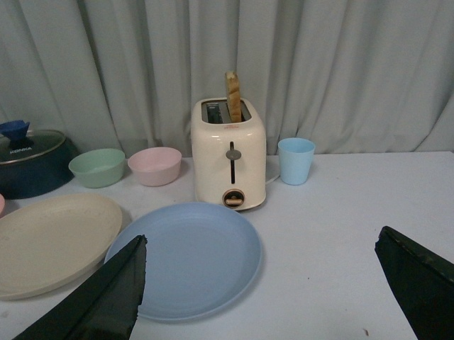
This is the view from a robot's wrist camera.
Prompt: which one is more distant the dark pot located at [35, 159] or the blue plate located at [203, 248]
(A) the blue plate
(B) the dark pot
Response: B

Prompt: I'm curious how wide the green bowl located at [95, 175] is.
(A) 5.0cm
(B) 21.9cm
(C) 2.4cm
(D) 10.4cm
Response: D

